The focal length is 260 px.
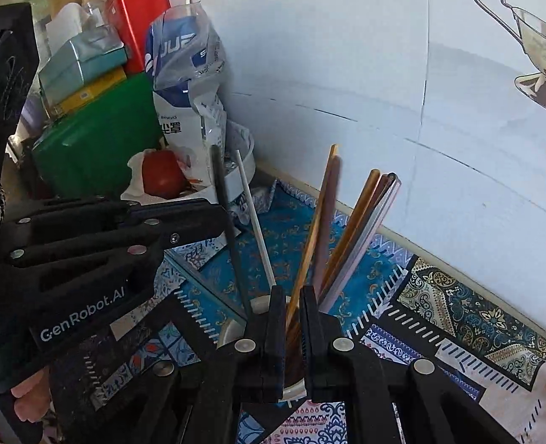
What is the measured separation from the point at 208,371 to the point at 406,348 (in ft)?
0.86

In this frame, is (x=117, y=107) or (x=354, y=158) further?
(x=117, y=107)

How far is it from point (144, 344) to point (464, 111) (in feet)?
1.44

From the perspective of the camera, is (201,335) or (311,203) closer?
(201,335)

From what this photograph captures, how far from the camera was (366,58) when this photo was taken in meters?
0.18

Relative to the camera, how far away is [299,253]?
356mm

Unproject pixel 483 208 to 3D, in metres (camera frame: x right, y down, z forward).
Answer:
(0.188, -0.014, 0.178)

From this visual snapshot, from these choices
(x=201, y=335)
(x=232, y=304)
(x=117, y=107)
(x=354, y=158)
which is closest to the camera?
(x=232, y=304)

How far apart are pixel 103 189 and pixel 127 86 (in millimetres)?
188

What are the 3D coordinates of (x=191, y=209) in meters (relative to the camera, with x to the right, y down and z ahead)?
(-0.042, -0.007, 0.129)

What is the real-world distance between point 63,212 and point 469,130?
0.883 ft

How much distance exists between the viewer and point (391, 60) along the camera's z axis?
168 mm

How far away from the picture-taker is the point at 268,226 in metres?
0.40

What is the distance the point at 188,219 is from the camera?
126mm

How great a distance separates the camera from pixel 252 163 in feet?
1.23

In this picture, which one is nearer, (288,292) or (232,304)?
(232,304)

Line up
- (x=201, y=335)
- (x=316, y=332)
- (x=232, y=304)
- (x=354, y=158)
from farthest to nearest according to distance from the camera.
1. (x=201, y=335)
2. (x=354, y=158)
3. (x=232, y=304)
4. (x=316, y=332)

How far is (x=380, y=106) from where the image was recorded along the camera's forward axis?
20.8cm

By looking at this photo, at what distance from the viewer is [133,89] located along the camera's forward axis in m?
0.36

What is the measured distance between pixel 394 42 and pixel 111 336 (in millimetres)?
492

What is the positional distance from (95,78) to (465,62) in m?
0.51

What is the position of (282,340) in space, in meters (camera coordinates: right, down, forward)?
(0.003, 0.040, 0.081)

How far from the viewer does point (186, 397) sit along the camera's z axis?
6.0 cm
